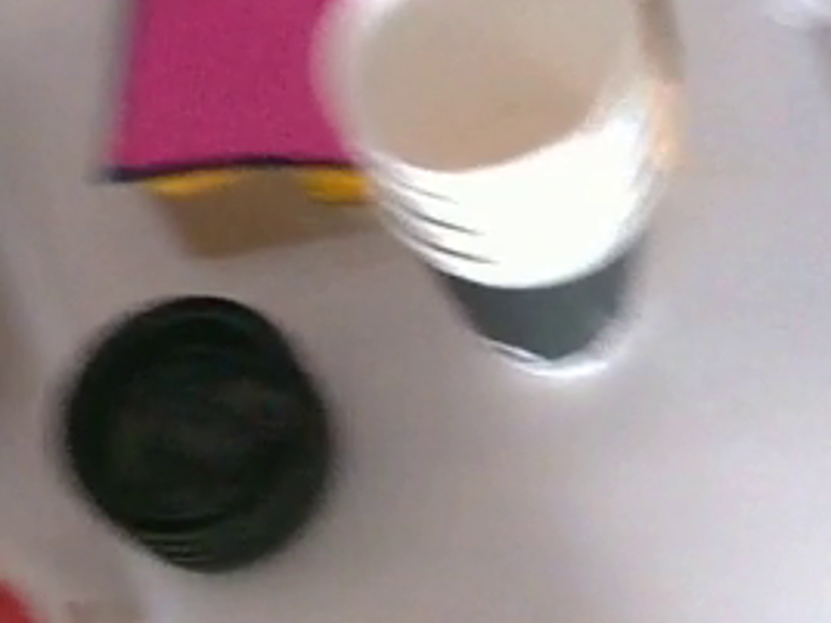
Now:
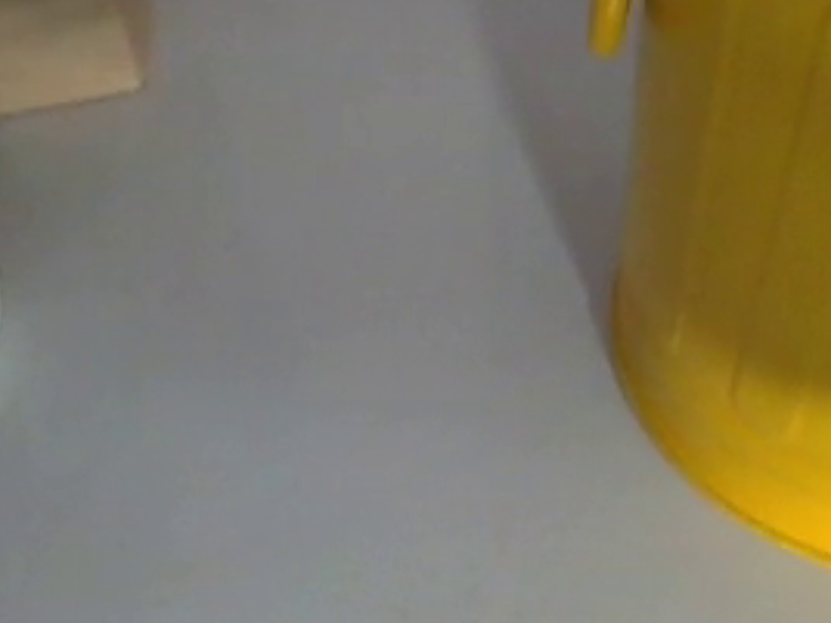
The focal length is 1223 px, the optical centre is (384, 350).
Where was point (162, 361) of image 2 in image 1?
[718, 322]
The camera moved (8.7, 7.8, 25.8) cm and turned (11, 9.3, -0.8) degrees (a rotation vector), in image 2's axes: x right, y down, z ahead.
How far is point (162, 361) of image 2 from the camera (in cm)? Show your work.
Same point in image 1: (718, 322)
Lens distortion: small
Without the rotation = (718, 322) rotated by (-11, -9.3, 0.8) degrees = (513, 560)
Disparity in x = 513 − 162 = 351 px
Pixels from centre = 513 − 384 = 129 px
Depth = (focal length × move right − pixels from centre × move ahead) / disparity = (1223 × 8.7 − 129 × 25.8) / 351 = (10640.1 − 3328.2) / 351 = 7311.9 / 351 = 20.8 cm
